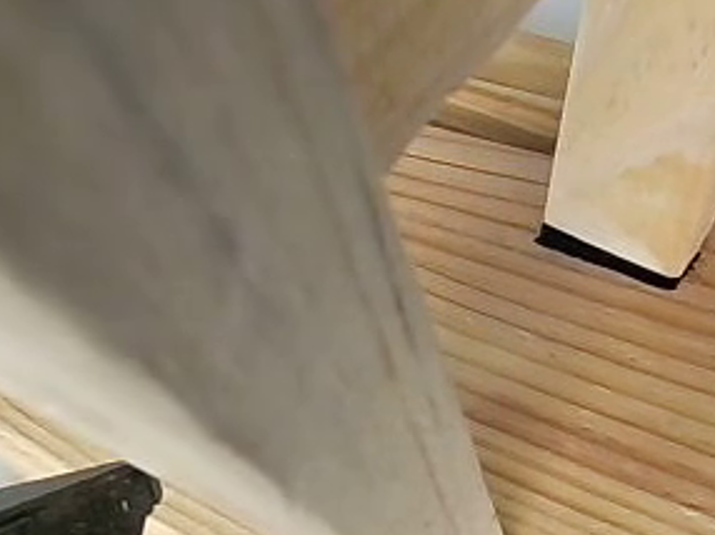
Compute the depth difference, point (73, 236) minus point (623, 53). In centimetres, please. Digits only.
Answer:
-9.8
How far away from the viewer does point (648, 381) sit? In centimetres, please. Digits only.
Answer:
14.9
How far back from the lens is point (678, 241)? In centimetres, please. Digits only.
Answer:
15.8
